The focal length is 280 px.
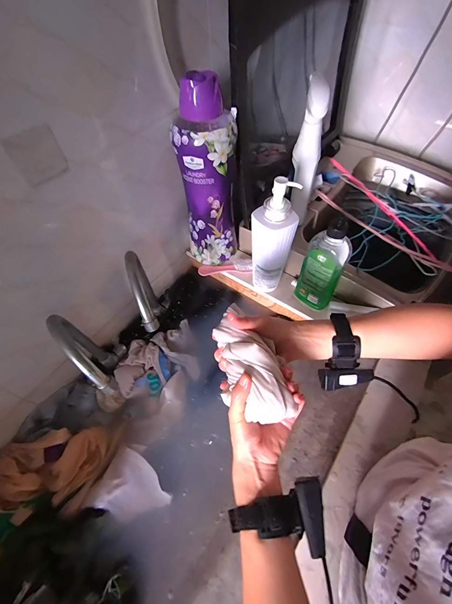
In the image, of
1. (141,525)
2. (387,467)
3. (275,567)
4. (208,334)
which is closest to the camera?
(275,567)

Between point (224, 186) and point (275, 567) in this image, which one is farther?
point (224, 186)

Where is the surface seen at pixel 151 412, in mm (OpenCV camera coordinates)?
(-152, 225, 560)

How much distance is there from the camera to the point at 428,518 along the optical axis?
0.704 feet

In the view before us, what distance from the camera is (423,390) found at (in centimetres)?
49.7

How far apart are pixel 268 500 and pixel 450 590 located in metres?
0.16

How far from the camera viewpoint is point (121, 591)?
39.9 centimetres

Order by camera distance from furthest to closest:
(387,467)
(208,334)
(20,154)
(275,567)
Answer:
(208,334)
(387,467)
(20,154)
(275,567)

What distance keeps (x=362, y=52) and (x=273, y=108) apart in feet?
1.02

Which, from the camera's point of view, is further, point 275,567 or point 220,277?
point 220,277

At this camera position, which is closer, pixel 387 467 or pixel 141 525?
pixel 387 467

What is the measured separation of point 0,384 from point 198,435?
343 millimetres

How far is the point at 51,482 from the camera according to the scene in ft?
1.58

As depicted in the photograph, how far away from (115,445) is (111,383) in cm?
20.7

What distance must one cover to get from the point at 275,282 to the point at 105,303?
0.35m

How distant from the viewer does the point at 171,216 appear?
0.59m

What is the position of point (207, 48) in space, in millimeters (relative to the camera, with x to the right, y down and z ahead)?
(-32, -433, 472)

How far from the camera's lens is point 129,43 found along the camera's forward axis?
0.37 metres

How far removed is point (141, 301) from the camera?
42.0 centimetres

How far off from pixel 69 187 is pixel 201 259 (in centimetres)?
31.7

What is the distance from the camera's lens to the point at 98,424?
54.1 cm

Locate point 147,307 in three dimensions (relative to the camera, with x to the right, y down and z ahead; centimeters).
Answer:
(-12.1, 0.9, 42.3)

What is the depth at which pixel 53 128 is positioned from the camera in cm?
34.1
